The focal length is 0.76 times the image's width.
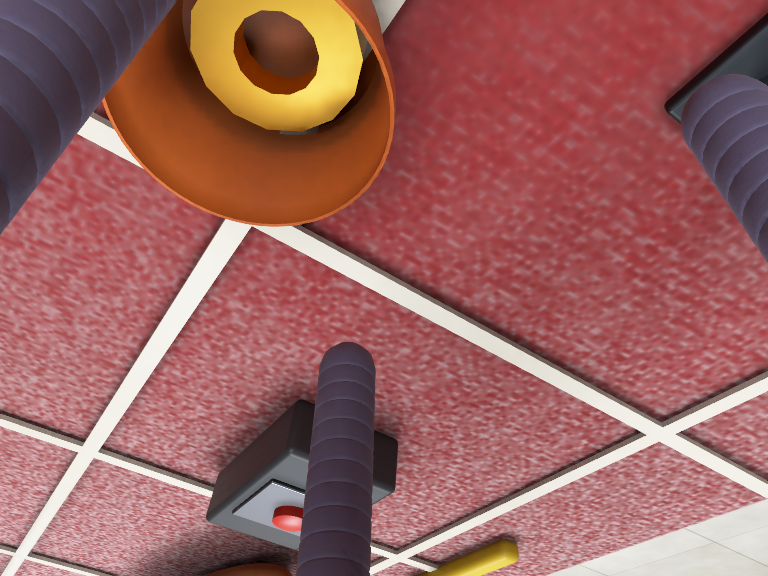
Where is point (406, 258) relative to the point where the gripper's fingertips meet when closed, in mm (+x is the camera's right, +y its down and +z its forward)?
(4, 15, 114)

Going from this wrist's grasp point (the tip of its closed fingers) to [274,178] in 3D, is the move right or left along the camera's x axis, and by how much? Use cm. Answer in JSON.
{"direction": "left", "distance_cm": 4.1}

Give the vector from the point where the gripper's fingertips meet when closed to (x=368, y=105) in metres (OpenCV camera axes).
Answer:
(-0.010, -0.031, 0.052)

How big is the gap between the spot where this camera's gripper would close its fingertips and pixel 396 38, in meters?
0.070

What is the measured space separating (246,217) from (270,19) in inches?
2.43

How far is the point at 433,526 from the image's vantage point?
0.440 m

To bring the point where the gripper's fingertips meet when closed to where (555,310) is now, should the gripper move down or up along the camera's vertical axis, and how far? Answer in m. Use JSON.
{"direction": "down", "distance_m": 0.038}

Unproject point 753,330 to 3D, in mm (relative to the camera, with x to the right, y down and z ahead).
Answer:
(167, 19, 267)

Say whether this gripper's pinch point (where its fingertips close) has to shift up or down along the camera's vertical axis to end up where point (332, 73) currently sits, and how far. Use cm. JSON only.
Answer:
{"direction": "up", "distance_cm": 3.8}

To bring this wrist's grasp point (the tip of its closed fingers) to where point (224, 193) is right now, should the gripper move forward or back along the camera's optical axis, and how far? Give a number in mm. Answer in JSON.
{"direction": "forward", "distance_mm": 48}

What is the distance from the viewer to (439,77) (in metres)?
0.194

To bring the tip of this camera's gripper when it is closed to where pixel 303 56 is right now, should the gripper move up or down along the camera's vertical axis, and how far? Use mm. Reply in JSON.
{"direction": "up", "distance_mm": 47}

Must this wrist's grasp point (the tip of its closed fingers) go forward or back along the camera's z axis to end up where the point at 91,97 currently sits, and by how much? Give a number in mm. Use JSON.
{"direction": "back", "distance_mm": 68}

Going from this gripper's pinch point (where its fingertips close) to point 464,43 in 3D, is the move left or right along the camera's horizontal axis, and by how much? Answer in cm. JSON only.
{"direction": "right", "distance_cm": 2.0}

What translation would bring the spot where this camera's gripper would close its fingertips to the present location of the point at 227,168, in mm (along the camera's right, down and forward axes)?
(-56, -11, 54)

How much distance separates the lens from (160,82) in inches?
7.06

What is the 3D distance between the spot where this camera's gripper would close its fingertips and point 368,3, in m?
0.057

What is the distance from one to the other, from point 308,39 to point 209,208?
0.062m

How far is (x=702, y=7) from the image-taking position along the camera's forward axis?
0.173 m

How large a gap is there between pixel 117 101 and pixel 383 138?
0.243 ft
